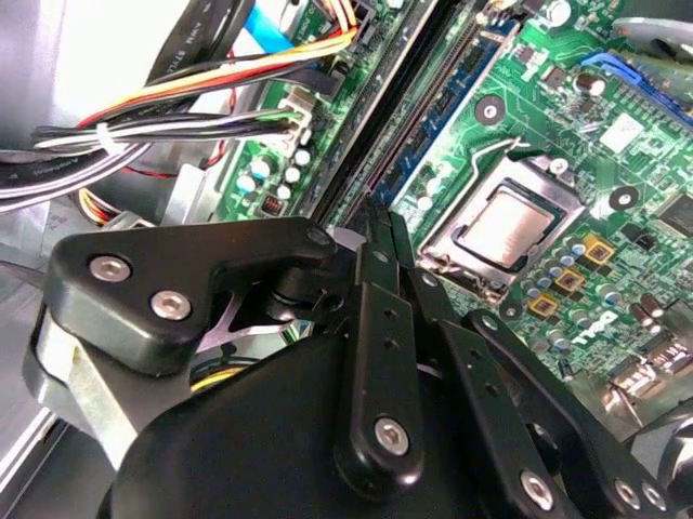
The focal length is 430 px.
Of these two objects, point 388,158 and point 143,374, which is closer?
point 143,374

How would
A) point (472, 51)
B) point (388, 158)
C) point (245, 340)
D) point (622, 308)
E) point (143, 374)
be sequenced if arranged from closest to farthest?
point (143, 374) < point (472, 51) < point (388, 158) < point (622, 308) < point (245, 340)

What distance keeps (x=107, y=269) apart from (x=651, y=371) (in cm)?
27.3

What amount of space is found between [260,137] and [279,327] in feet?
0.22

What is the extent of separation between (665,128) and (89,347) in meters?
0.21

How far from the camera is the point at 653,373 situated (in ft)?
0.77

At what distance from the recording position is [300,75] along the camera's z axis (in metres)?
0.13

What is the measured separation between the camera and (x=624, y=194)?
0.610ft

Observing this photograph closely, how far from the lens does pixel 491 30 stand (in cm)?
15.2

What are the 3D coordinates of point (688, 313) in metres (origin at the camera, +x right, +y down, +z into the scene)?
(0.173, 0.029, 0.214)

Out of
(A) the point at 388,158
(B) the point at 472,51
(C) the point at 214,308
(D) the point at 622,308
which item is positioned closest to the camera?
(C) the point at 214,308

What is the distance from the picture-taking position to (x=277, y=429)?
6.6 centimetres

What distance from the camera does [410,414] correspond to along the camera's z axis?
0.233 ft

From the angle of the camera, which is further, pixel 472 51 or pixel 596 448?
pixel 472 51

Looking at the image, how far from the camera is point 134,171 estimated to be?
0.20 meters

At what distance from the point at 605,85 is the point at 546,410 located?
0.13m

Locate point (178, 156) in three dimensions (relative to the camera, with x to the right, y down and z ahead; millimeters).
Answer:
(-79, -47, 202)

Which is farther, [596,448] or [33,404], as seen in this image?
[33,404]

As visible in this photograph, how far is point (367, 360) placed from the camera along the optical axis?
7.8 cm

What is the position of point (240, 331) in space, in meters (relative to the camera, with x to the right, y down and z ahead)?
(-0.026, 0.019, 0.106)

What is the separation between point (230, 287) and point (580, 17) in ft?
0.50

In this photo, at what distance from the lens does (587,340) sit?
0.23 meters

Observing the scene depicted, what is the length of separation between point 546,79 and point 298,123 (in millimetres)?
96
